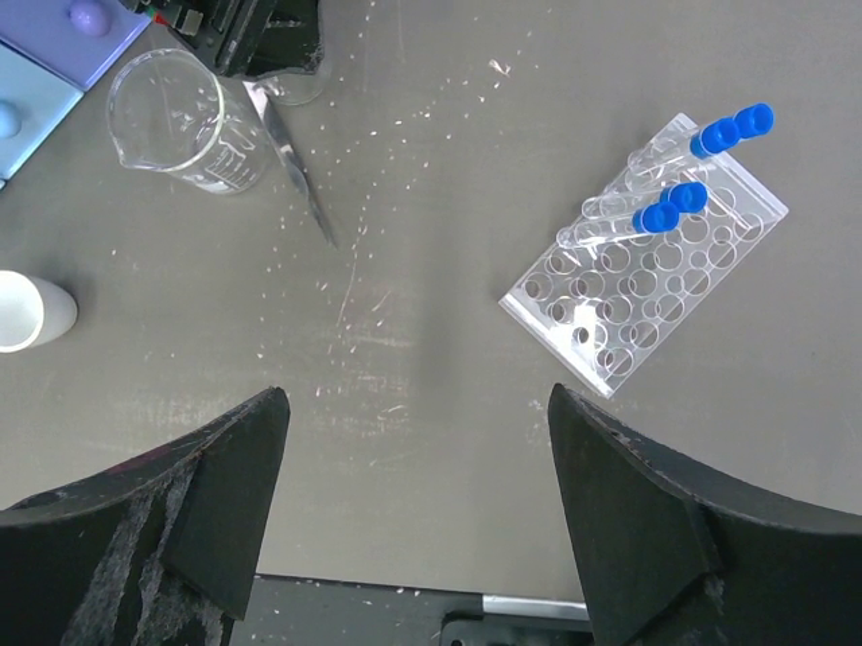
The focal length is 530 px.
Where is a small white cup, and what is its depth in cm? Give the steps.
Pixel: (37, 310)
Endpoints: (39, 279), (39, 343)
Apparent size = 343 - 279 = 64 px
Actual size ~ 3.6 cm
Depth = focal length * actual size / apparent size = 530 * 3.6 / 64 = 29.8 cm
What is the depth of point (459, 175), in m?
0.308
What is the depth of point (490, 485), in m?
0.312
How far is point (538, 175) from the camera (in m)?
0.306
